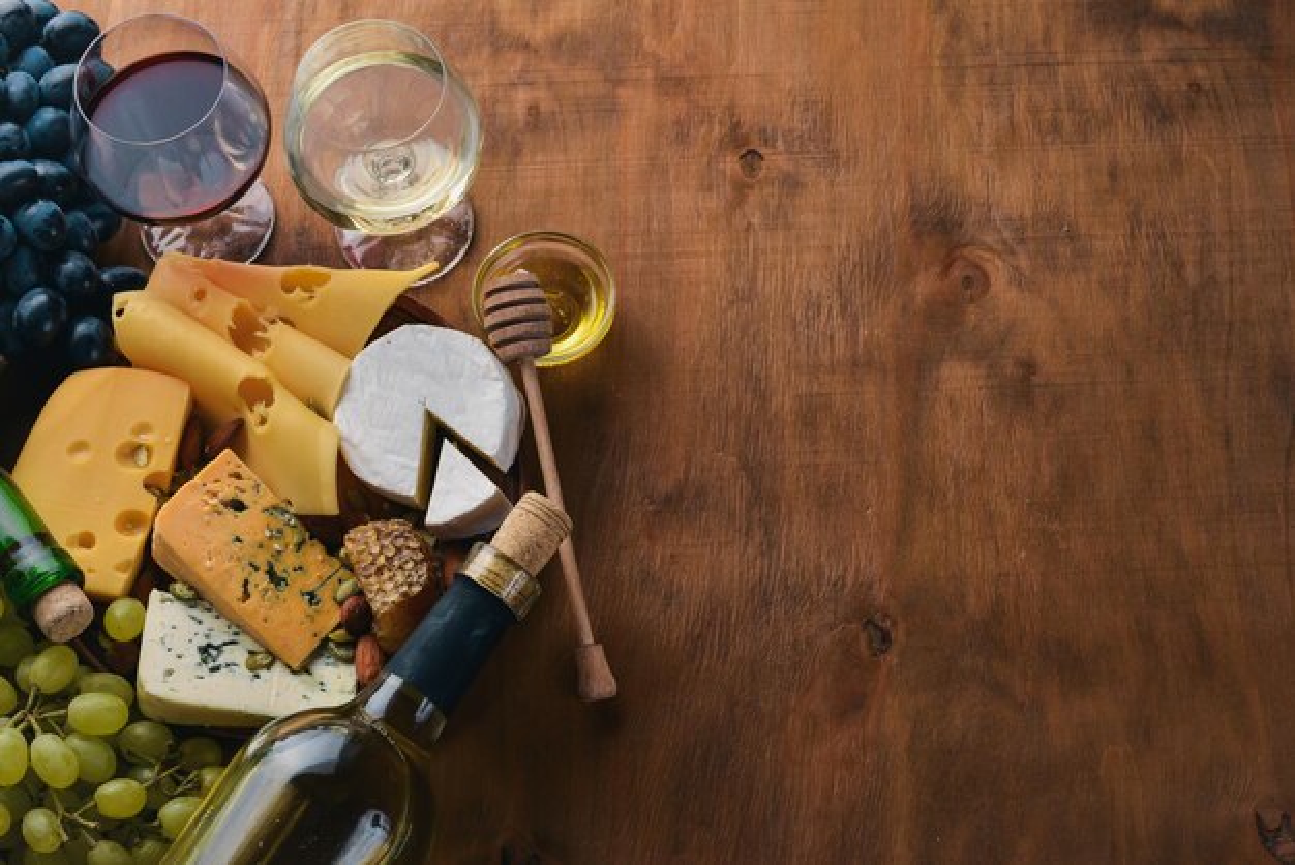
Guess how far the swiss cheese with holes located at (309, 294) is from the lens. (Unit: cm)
~104.5cm
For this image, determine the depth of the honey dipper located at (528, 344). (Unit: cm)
~103.7cm
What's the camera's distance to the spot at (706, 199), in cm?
~110.6cm
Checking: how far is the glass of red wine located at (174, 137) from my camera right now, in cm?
~100.1cm
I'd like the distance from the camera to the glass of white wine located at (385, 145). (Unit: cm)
~104.3cm
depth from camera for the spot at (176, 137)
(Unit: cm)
~100.0cm
